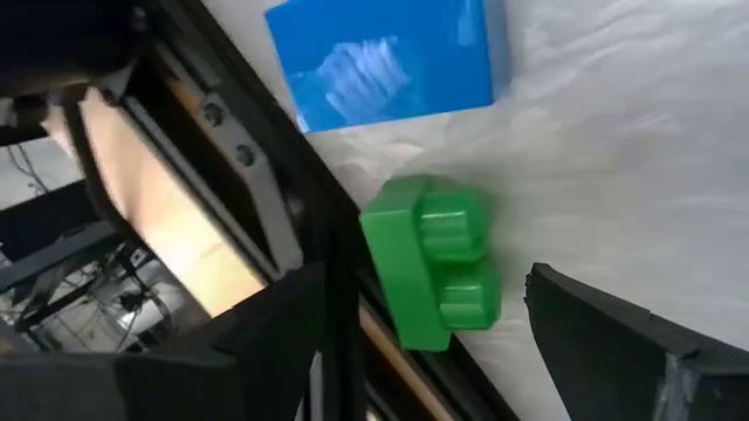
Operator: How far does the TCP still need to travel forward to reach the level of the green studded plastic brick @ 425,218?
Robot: approx. 2.4 cm
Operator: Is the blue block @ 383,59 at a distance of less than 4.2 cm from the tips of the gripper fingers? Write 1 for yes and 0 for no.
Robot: 0
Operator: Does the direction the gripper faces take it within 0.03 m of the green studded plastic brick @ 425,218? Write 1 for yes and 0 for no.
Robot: 1
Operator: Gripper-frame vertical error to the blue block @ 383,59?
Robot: up by 6.0 cm
